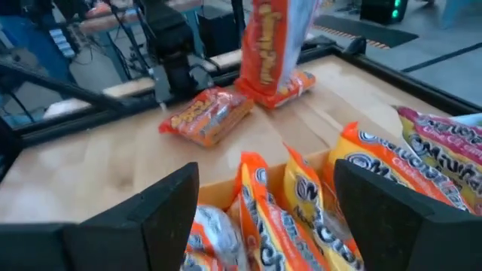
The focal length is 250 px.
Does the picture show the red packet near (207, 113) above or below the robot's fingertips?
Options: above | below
above
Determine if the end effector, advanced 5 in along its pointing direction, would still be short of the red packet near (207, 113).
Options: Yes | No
Yes
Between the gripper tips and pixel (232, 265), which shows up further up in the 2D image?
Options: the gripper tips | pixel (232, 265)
the gripper tips
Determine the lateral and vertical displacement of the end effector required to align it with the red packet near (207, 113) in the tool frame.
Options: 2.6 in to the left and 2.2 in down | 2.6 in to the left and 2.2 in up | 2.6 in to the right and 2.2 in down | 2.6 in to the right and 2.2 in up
2.6 in to the left and 2.2 in down
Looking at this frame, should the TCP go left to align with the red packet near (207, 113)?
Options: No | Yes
Yes
